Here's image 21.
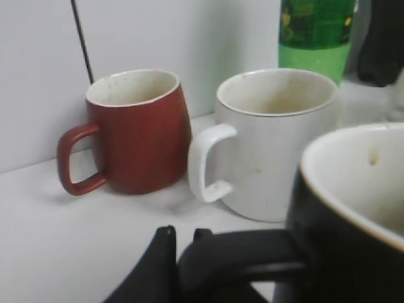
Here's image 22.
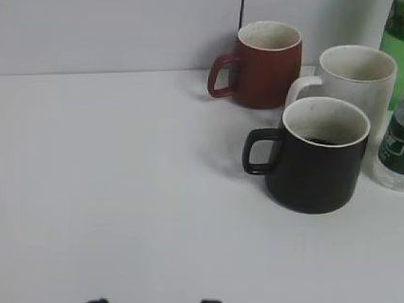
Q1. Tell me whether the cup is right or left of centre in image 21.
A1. left

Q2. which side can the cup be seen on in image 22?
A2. right

